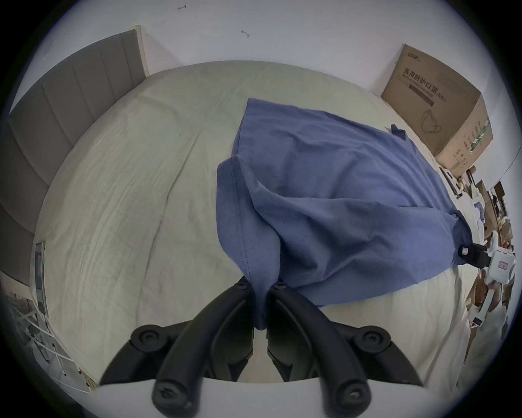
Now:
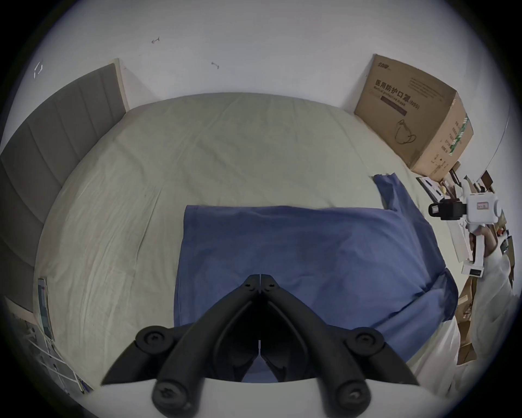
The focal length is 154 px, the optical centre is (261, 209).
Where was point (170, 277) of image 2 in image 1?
[216, 220]
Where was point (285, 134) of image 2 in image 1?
[326, 99]
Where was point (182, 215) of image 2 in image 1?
[231, 152]
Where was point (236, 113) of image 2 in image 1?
[272, 76]
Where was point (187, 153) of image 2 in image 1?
[228, 100]
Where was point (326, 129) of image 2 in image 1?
[361, 104]
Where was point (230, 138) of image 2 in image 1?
[273, 93]
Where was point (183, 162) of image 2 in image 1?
[225, 107]
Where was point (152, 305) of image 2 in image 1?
[186, 259]
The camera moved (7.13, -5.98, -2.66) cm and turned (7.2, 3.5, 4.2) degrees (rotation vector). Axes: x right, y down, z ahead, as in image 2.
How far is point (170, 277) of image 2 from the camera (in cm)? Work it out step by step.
In image 1: (216, 220)
Lens distortion: too large to triangulate
Estimated depth ~ 17.7 cm
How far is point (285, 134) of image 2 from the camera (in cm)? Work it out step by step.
In image 1: (326, 99)
Lens distortion: too large to triangulate
Estimated depth ~ 42.1 cm
